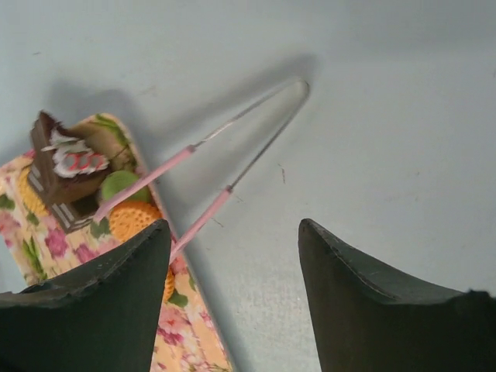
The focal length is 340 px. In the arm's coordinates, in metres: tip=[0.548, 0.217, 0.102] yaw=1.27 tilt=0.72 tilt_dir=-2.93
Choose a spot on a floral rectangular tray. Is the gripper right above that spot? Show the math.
Floral rectangular tray: at (49, 251)
Going straight down, the gripper lands at: (286, 178)
Gap right in the image ≈ -0.249 m
Gap up in the image ≈ -0.099 m
Image right, in the arm's axes = (cos(yaw), sin(yaw)) = (cos(1.27), sin(1.27)) = (0.296, 0.955)
Image up, in the arm's axes = (-sin(yaw), cos(yaw)) = (-0.955, 0.296)
Move = gap right × image right + gap up × image up = -0.249 × (0.296, 0.955) + (-0.099) × (-0.955, 0.296) = (0.021, -0.267) m
New position = tip + move = (0.548, 0.217) + (0.021, -0.267) = (0.569, -0.050) m
Length of the move = √(0.021² + (-0.267)²) = 0.268 m
Lined up (within 0.02 m)? 0.268 ≥ 0.02, so no
